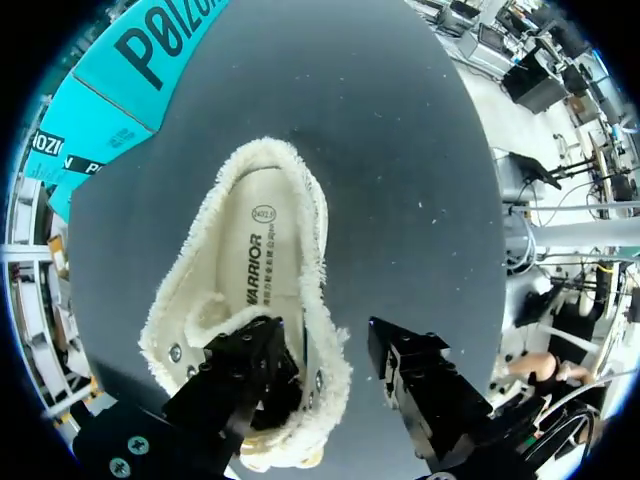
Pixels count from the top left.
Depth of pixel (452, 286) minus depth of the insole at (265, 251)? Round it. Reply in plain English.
The offset in depth of pixel (452, 286) relative to the insole at (265, 251) is 0.05 meters.
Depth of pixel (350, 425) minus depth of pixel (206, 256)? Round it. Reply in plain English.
The offset in depth of pixel (350, 425) relative to pixel (206, 256) is 0.06 meters.
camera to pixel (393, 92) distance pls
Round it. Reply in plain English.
In camera coordinates, pixel (393, 92) has a depth of 0.16 meters.
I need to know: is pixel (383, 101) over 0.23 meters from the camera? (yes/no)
No.
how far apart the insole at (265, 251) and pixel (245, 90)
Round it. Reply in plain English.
Straight-line distance, the insole at (265, 251) to pixel (245, 90): 0.18 meters.
